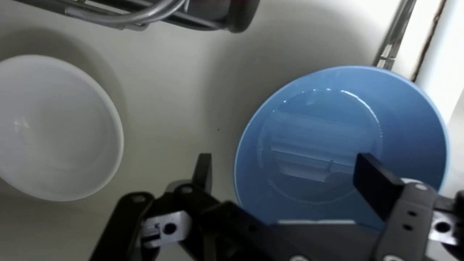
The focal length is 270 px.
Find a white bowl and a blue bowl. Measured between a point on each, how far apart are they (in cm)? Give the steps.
White bowl: at (61, 127), depth ≈ 25.8 cm
Blue bowl: at (315, 127), depth ≈ 26.2 cm
Gap in the image plane ≈ 24.8 cm
Depth gap = 26.2 - 25.8 = 0.4 cm
Total distance = √(gap in the image plane² + depth gap²) = √(24.8² + 0.4²) = 24.8 cm
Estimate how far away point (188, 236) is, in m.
0.116
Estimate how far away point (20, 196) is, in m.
0.292
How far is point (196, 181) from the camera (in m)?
0.125
